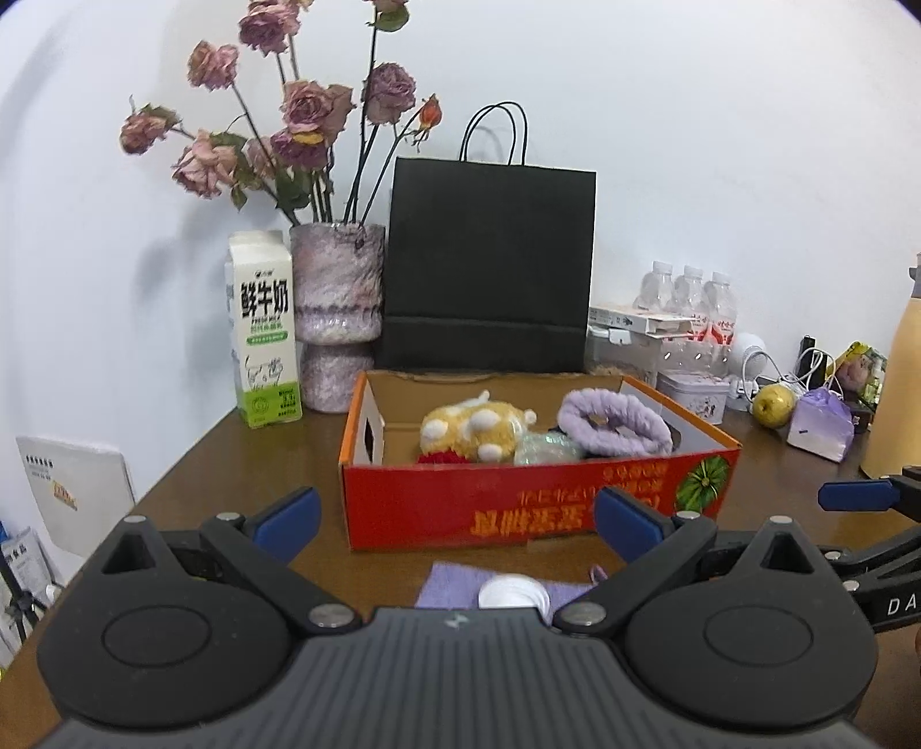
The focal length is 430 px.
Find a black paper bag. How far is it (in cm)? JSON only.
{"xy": [487, 264], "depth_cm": 51.0}
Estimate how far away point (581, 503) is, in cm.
29.9
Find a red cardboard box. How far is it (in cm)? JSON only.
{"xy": [401, 503], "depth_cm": 27.7}
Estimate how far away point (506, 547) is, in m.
0.304
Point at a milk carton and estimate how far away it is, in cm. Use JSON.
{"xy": [260, 295], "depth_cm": 45.1}
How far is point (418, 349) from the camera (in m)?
0.531
